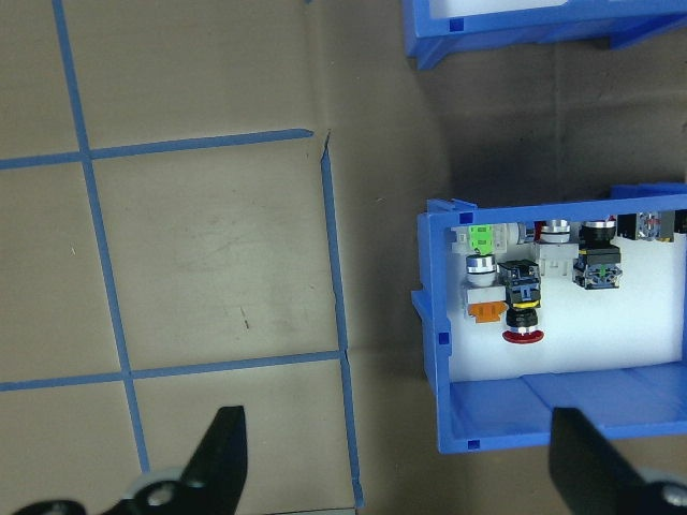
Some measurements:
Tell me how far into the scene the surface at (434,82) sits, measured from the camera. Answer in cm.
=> 49.1cm
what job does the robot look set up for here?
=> Probably picking small parts from the blue bin and placing them in the taped grid.
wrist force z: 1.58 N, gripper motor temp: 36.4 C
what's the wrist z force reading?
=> The wrist z force reads 1.58 N.
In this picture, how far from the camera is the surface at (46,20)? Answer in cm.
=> 47.8cm
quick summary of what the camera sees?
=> A top-down view of a brown surface with a blue tape grid on the left, a blue bin holding small switch-like parts on the right, another blue bin partly in view at the top, and black gripper fingers at the bottom edge.
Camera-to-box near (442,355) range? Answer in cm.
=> 40.1cm
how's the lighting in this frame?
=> Dim and a bit uneven
